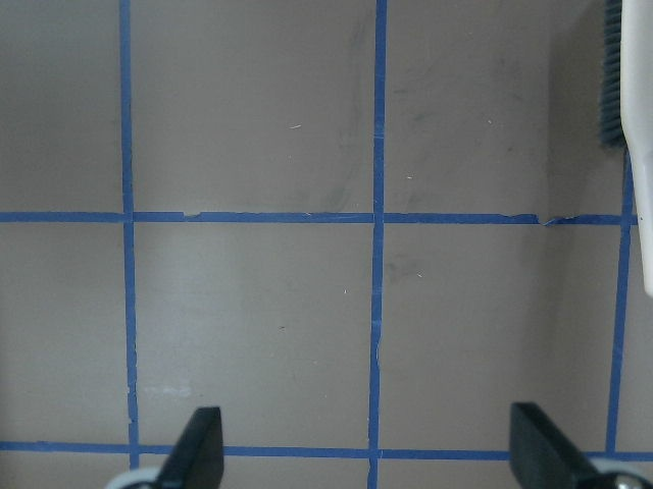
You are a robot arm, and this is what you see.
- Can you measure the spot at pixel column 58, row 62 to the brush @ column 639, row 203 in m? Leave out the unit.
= 0.537
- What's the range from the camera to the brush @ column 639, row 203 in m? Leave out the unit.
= 0.391
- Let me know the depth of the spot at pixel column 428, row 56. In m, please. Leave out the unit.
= 0.441
